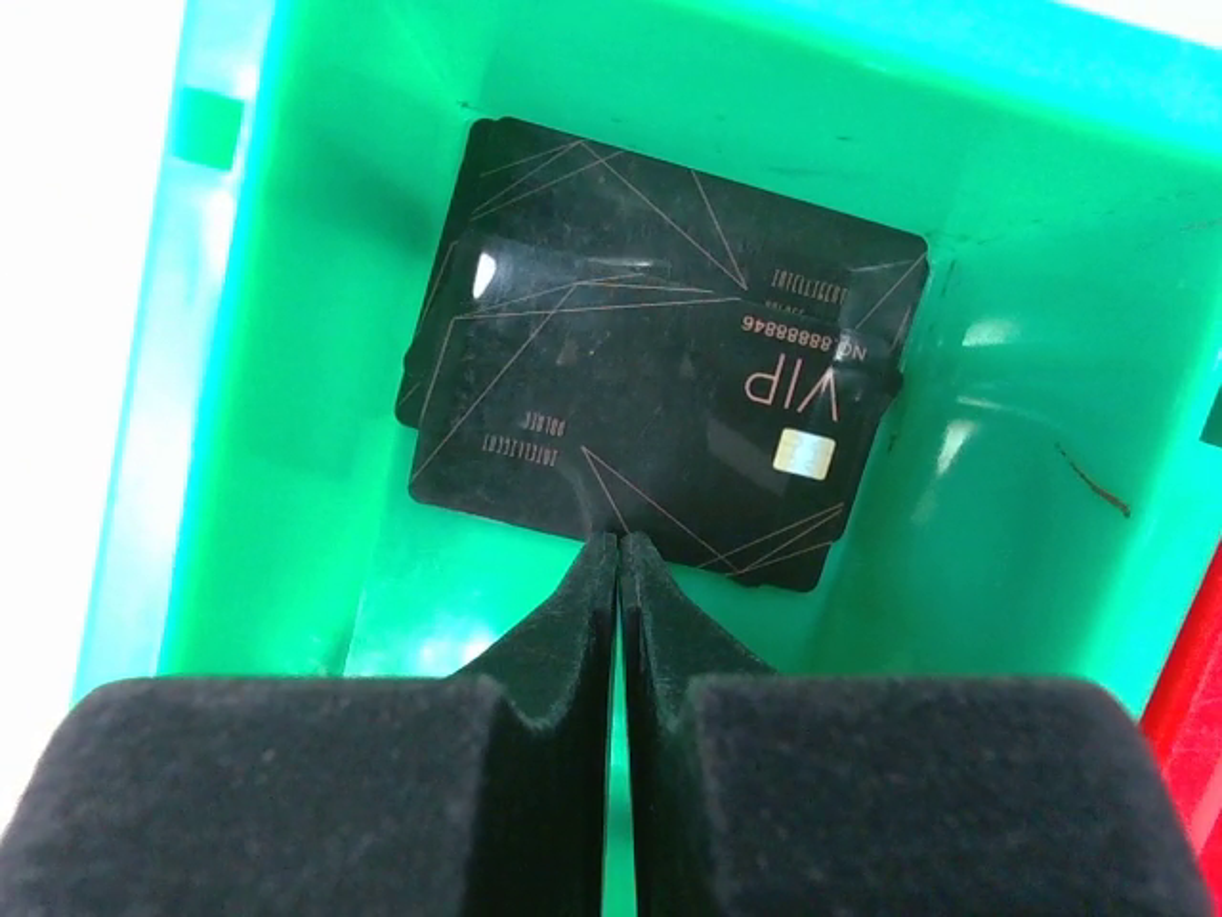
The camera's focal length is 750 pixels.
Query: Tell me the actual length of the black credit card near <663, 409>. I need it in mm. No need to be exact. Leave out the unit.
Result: 87
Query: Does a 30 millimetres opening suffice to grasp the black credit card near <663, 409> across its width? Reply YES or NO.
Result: NO
